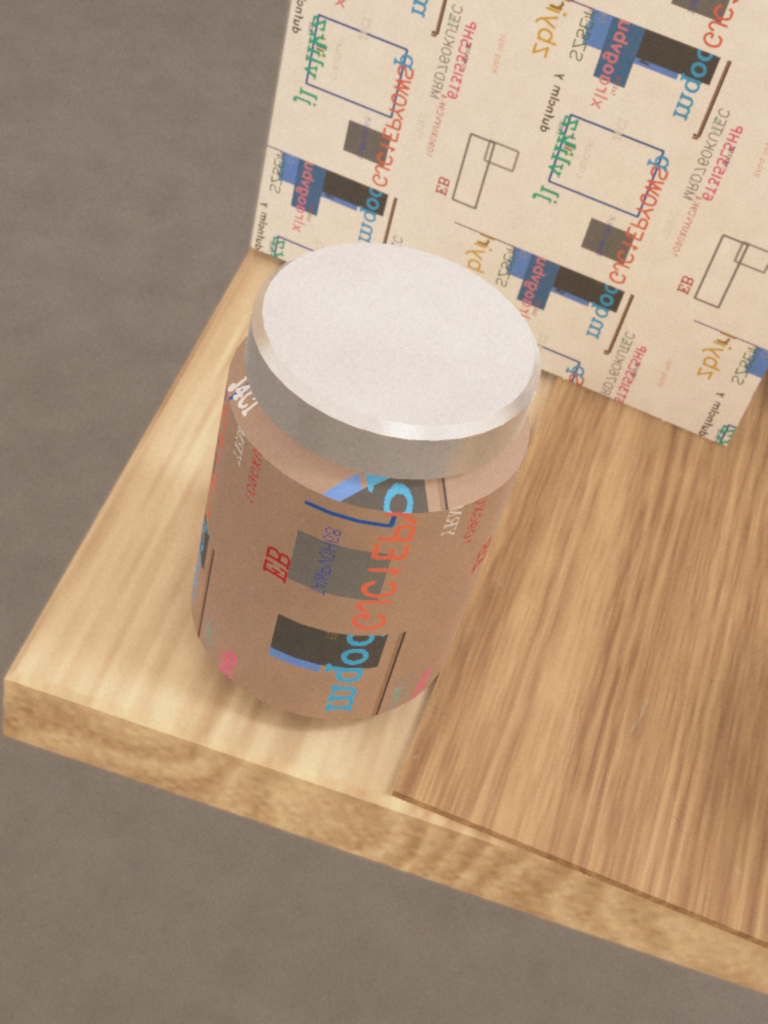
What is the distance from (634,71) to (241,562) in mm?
174

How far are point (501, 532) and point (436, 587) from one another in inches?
3.65

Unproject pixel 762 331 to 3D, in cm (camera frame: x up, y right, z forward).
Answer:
(5.2, 11.0, 41.6)

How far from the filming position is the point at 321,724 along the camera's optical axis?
0.35m

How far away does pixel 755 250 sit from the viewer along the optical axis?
401mm

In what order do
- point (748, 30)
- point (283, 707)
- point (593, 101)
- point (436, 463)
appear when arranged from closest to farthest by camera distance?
point (436, 463) < point (283, 707) < point (748, 30) < point (593, 101)

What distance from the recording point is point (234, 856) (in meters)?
1.30

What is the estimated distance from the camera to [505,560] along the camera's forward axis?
0.40 metres

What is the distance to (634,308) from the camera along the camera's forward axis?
0.43 m

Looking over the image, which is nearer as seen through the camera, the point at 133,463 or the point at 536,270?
the point at 133,463

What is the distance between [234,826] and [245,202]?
0.98 m

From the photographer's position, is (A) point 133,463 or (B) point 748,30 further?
(A) point 133,463

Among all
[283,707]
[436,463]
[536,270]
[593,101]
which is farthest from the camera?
[536,270]

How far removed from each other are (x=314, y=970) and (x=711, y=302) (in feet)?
3.12

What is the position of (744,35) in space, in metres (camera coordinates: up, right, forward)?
(0.121, 0.092, 0.364)

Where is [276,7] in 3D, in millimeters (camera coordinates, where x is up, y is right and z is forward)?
(835, -178, 2374)

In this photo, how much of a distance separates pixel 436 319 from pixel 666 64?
0.412ft

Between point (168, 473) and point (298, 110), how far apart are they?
119 mm

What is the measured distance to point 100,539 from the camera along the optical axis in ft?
1.23

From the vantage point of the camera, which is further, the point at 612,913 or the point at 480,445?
the point at 612,913

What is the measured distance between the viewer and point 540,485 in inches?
16.46

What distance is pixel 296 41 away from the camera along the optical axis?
0.41m

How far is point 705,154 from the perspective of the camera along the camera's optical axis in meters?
0.39
